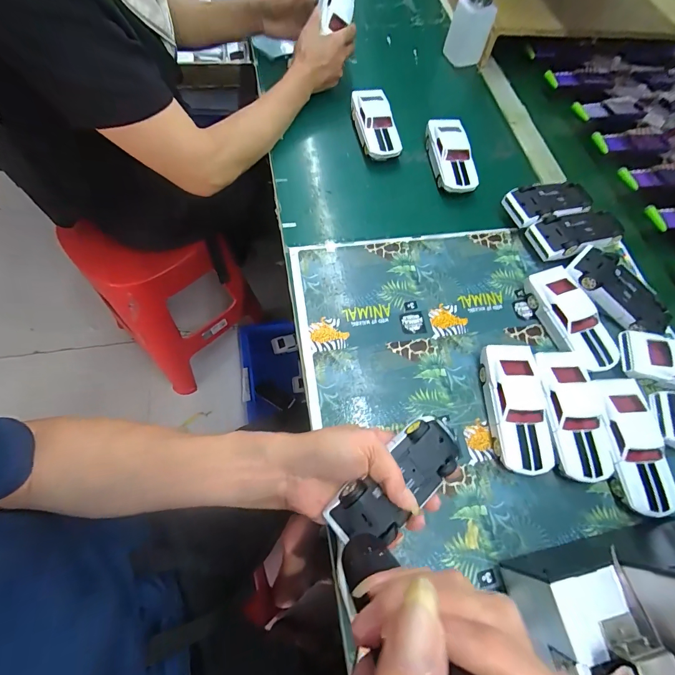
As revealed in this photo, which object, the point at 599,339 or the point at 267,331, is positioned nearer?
the point at 599,339

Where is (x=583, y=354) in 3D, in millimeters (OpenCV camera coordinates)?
(272, 18, 392)

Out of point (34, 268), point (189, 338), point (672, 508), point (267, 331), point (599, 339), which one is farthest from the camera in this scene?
point (34, 268)

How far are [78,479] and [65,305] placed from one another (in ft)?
3.896

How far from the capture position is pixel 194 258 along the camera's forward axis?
2.472ft

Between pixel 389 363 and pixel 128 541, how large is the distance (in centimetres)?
34.4

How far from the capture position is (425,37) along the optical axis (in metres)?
0.656

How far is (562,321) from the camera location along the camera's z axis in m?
0.402

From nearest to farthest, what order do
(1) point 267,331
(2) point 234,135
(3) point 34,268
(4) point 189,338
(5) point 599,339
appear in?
(5) point 599,339, (2) point 234,135, (4) point 189,338, (1) point 267,331, (3) point 34,268

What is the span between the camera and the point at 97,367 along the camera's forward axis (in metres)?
1.160

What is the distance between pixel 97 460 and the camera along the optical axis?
30.6 centimetres

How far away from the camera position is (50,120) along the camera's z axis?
437 mm

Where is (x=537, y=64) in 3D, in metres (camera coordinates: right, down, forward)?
(0.350, -0.478, 0.620)

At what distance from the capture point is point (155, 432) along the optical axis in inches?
12.73

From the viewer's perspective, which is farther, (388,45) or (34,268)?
(34,268)

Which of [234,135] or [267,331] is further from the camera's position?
[267,331]

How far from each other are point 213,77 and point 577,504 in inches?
40.33

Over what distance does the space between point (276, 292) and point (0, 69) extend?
853 mm

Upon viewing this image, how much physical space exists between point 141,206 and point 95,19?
310 millimetres

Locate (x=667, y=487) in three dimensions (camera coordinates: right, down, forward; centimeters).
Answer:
(31.6, 14.4, 33.9)

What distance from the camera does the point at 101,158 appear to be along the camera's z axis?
49.1 cm

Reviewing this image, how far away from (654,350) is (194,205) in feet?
2.299

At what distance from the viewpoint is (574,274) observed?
42.7cm
